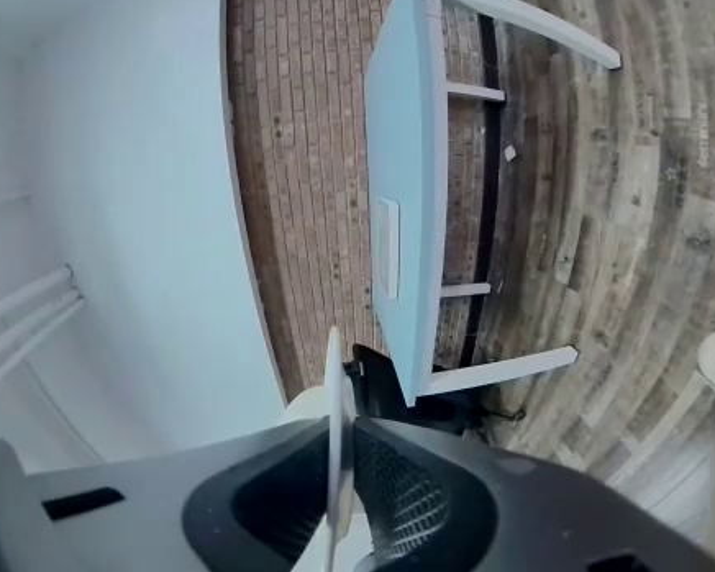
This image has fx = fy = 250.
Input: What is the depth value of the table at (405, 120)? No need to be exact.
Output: 58 centimeters
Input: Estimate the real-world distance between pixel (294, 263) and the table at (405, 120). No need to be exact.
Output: 103 centimeters
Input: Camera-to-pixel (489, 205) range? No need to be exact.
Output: 140 centimeters
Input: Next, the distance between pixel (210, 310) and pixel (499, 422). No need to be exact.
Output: 199 centimeters
